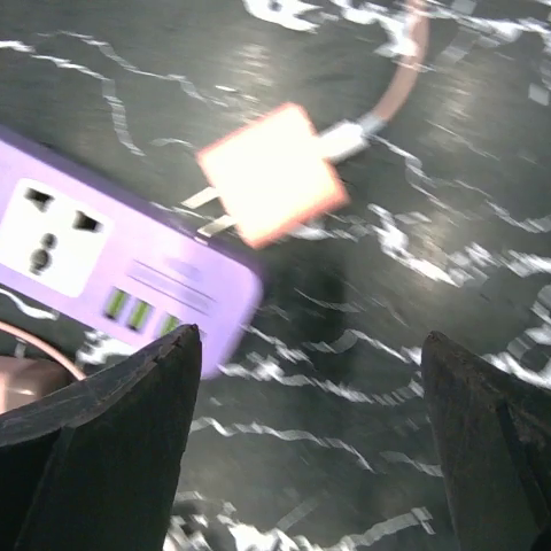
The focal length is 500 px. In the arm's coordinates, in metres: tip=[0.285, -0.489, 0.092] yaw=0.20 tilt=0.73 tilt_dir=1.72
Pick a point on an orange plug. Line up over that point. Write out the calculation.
Orange plug: pixel (270, 172)
Where the gripper would land: (303, 295)
Error right in the picture ≈ -0.013 m
Error up in the picture ≈ 0.052 m
Picture right, in the arm's axes = (cos(yaw), sin(yaw)) = (cos(0.20), sin(0.20)) = (0.980, 0.199)
Picture up, in the arm's axes = (-sin(yaw), cos(yaw)) = (-0.199, 0.980)
Move = error right * picture right + error up * picture up = -0.013 * (0.980, 0.199) + 0.052 * (-0.199, 0.980) = (-0.023, 0.048) m
Target = tip + move = (0.285, -0.489) + (-0.023, 0.048) = (0.262, -0.441) m
Distance to move = sqrt((-0.023)^2 + 0.048^2) = 0.053 m
Lined up to begin with (within 0.02 m)? 0.053 >= 0.02, so no
